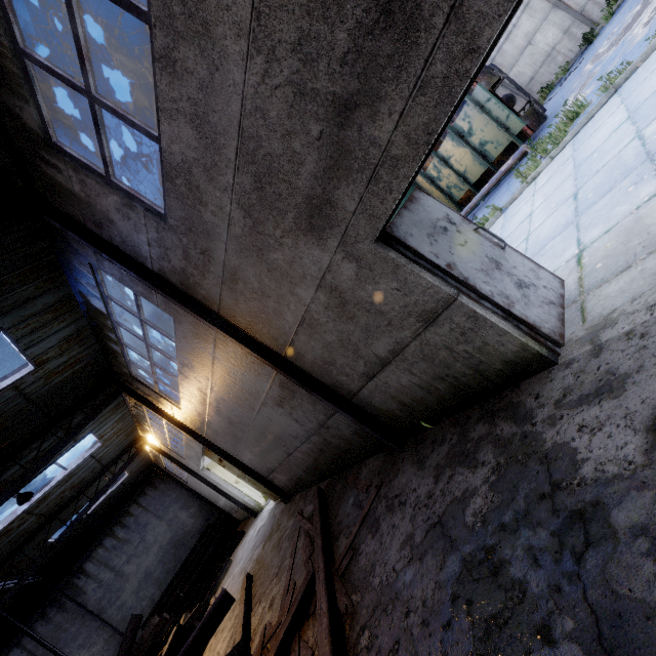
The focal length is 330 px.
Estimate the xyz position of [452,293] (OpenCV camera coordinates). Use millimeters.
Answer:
(1251, -345, 3295)

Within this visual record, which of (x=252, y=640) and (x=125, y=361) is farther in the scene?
(x=125, y=361)

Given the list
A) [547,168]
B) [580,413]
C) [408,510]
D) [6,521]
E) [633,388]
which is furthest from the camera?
[6,521]

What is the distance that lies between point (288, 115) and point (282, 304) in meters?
2.37

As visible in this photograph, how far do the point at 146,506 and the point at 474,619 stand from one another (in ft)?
88.2

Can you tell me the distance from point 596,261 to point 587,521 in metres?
3.07

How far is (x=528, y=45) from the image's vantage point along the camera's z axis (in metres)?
13.5

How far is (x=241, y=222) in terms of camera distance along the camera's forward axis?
393 cm

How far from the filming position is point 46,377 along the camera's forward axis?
9.20 meters

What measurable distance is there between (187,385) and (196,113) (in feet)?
23.8

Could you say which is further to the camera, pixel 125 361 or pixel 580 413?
pixel 125 361

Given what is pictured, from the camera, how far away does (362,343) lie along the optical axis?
14.5 ft

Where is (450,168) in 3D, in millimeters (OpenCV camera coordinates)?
(5117, -6659, 13703)

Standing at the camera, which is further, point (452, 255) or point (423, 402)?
point (423, 402)

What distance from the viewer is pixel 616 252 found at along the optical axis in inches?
143

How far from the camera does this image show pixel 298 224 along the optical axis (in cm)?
356

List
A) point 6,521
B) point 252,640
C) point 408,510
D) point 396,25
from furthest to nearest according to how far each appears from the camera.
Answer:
point 6,521, point 252,640, point 408,510, point 396,25

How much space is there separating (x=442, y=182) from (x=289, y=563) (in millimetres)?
15216

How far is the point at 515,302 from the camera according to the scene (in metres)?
3.45

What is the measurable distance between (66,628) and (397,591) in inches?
1042

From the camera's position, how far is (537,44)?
13.4 meters

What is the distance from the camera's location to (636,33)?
7.82 meters

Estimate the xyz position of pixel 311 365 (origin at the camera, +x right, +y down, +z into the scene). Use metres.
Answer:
(-0.28, 0.61, 5.36)
